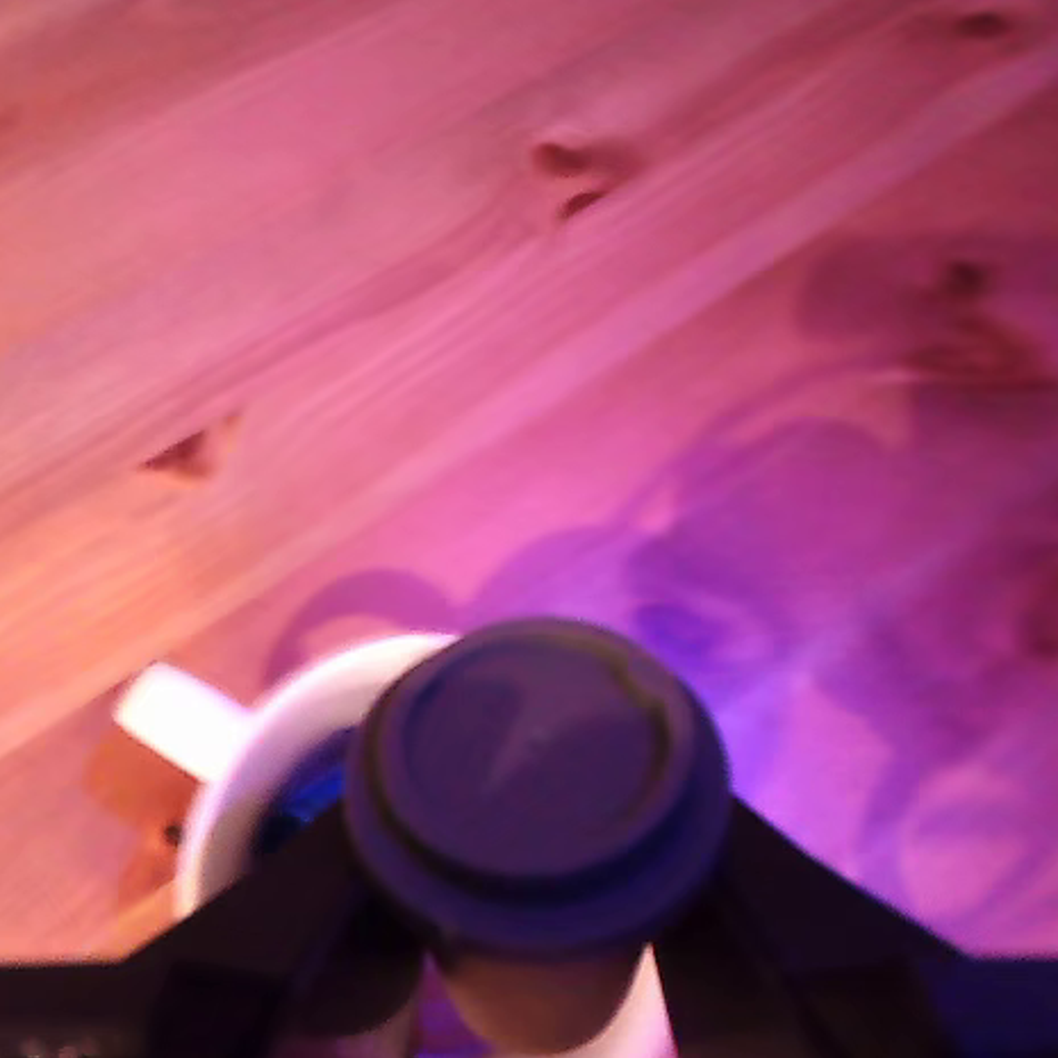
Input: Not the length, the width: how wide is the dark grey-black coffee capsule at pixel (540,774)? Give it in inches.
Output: Roughly 1.2 inches.
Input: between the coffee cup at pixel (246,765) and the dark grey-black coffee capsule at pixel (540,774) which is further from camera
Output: Looks like the coffee cup.
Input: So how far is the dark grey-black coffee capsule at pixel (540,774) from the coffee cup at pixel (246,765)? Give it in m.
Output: roughly 0.098 meters
